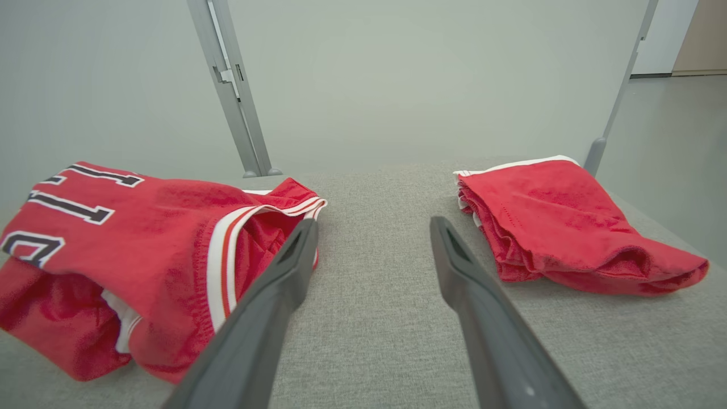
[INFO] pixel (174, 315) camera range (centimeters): 15.2
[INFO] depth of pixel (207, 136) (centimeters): 70.3
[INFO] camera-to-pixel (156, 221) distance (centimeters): 17.5
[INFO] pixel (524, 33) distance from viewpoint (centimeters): 62.9
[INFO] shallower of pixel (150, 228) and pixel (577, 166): pixel (150, 228)
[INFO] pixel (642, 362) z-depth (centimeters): 17.0
